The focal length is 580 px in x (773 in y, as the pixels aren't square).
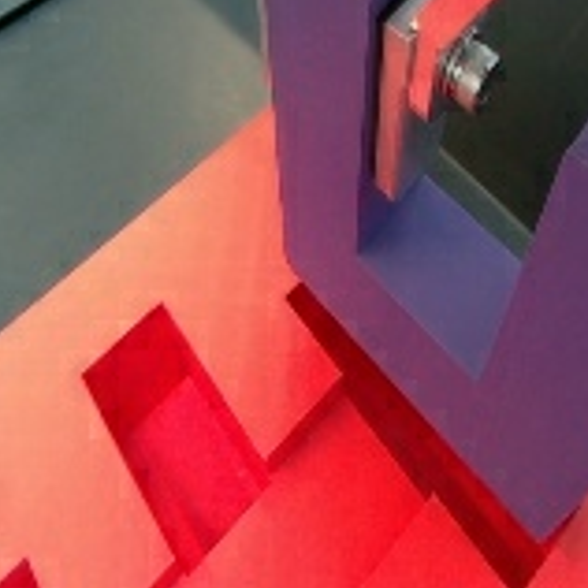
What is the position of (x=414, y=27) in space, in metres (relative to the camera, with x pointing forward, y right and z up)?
(0.107, 0.023, 0.038)

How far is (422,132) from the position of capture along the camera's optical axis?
135 mm

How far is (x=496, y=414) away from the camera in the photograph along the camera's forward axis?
0.148 meters

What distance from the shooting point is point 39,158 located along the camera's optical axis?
32.6cm

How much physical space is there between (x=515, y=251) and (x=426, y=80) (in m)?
0.183

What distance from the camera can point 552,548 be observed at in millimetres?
175

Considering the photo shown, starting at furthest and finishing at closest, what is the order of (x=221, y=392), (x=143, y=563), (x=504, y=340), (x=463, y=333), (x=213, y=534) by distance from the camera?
(x=213, y=534) → (x=221, y=392) → (x=143, y=563) → (x=463, y=333) → (x=504, y=340)

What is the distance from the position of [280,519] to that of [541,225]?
11.8cm

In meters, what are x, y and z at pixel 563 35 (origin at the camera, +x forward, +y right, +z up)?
(0.237, 0.116, 0.083)

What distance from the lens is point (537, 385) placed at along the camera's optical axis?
12.9 cm

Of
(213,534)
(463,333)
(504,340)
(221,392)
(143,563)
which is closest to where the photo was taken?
(504,340)

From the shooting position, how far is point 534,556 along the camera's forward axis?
197mm

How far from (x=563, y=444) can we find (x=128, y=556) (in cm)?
12.6

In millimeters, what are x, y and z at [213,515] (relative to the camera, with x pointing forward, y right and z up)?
(231, -31, -64)

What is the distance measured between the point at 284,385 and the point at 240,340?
0.069ft

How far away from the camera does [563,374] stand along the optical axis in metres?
0.121

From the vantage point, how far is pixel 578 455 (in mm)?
132

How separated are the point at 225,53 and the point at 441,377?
24.2cm

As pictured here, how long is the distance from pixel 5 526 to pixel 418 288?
13.8cm

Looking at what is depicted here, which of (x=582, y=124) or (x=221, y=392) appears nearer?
(x=221, y=392)

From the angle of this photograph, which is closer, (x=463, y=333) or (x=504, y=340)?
(x=504, y=340)

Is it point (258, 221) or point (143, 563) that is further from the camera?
point (258, 221)

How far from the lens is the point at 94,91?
34.5 centimetres
